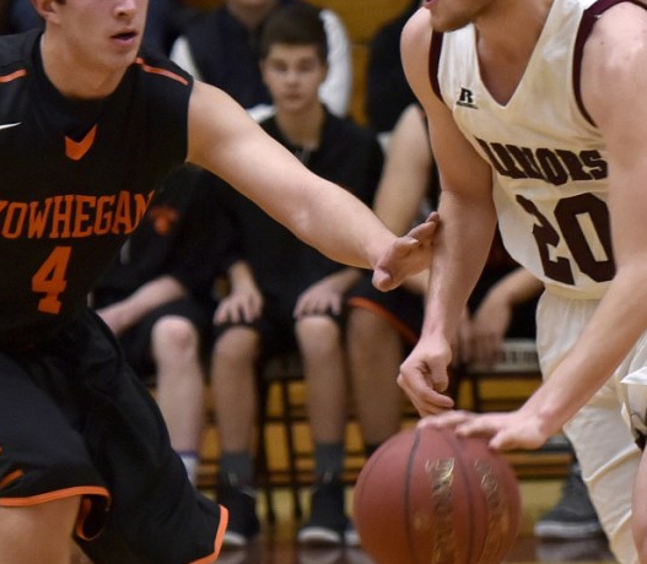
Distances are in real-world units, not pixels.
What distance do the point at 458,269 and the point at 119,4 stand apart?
2.69ft

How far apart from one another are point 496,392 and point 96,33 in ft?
33.4

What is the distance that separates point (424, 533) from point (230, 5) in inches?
437

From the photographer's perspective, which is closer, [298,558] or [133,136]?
[133,136]

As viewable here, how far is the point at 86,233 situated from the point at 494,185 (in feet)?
2.72

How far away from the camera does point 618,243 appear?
6.43 metres

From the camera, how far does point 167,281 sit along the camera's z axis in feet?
50.6

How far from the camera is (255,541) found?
1502 cm

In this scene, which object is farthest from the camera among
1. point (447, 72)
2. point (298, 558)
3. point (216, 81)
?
point (216, 81)

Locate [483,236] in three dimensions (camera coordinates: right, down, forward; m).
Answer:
(0.31, -0.09, 7.45)

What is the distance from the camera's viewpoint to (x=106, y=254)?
7.92 meters

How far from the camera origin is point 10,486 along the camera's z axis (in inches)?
285

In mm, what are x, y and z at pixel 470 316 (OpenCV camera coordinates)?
(568, 135, 15028)

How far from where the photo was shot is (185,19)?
18.8 m

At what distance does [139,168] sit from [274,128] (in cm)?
744

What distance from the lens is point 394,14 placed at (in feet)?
69.3

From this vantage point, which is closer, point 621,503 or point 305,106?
point 621,503

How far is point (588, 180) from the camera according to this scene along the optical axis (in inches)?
278

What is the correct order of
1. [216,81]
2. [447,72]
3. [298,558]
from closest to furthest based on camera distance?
[447,72], [298,558], [216,81]

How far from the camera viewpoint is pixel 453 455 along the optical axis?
6545 mm

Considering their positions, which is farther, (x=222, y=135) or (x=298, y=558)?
(x=298, y=558)

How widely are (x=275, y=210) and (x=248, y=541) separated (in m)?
7.24

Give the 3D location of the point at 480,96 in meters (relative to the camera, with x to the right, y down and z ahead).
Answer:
(0.28, -0.34, 7.06)
